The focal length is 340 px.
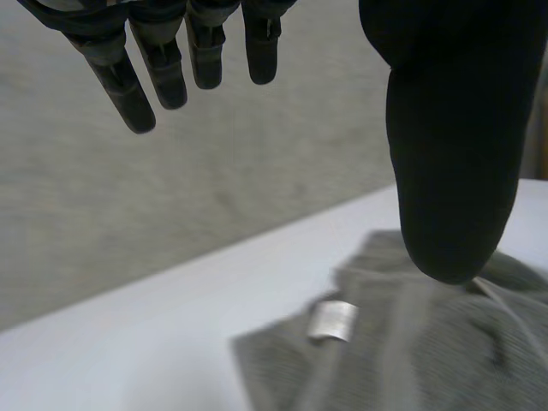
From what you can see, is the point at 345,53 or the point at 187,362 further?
the point at 345,53

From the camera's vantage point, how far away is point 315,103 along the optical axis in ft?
2.580

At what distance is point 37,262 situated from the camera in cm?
58.0

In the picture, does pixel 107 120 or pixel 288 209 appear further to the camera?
pixel 288 209

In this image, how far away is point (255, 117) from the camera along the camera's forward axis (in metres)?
0.723

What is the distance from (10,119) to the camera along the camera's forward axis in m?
0.529

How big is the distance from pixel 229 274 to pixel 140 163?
0.267m

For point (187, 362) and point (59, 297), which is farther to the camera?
point (59, 297)

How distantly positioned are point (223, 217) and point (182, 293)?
209mm

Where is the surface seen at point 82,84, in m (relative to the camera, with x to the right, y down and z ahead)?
(-0.326, -0.210, 0.565)

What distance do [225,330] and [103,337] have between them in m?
0.187

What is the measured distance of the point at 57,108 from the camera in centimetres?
55.4

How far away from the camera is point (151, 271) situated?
2.202ft

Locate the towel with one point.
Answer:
(411, 360)

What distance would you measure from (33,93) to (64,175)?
136mm

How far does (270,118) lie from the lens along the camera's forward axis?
739 mm

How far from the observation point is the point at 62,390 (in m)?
0.398

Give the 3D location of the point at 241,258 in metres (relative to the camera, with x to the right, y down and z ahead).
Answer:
(-0.064, 0.096, 0.650)
